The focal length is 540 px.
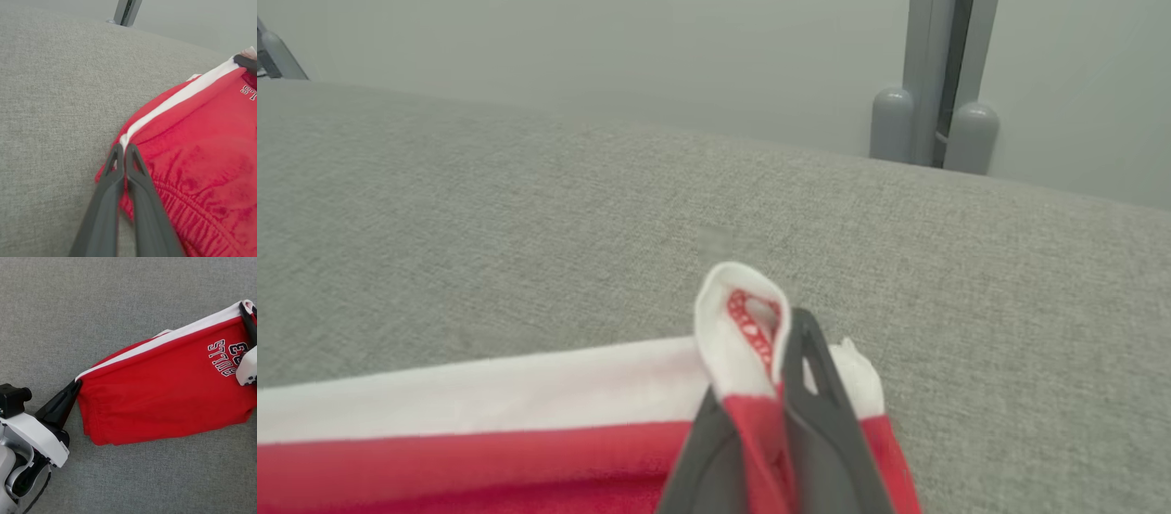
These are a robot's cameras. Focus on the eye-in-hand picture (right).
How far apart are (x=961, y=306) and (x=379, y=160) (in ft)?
0.826

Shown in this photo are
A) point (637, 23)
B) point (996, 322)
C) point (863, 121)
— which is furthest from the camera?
point (637, 23)

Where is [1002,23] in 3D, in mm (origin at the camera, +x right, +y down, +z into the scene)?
(228, -186, 410)

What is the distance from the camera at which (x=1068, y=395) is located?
0.376ft

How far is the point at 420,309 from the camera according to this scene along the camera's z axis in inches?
6.56

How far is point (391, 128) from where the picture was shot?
285mm

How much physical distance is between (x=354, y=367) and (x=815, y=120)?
485mm

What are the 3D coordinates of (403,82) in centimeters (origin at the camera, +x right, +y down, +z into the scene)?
(-45.8, -26.0, 84.6)

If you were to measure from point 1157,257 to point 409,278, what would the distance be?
0.232 metres

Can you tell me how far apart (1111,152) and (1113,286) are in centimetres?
37.6

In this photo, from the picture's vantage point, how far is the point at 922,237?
0.167m

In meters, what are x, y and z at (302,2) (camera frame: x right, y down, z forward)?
(-0.598, -0.372, 0.833)

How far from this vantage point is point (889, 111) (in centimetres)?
50.3

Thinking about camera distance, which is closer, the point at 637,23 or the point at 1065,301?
the point at 1065,301

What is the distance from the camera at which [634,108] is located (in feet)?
2.188

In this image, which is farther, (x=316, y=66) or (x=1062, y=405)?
(x=316, y=66)

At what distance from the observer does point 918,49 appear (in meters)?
0.463

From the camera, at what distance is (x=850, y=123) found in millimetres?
542

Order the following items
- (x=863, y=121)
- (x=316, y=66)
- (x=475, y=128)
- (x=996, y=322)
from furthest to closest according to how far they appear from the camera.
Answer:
(x=316, y=66) > (x=863, y=121) > (x=475, y=128) > (x=996, y=322)

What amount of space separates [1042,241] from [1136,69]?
338 mm

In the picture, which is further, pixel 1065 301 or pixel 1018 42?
pixel 1018 42

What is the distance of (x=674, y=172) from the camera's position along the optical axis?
0.217 metres

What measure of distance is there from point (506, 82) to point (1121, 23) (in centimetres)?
68.8
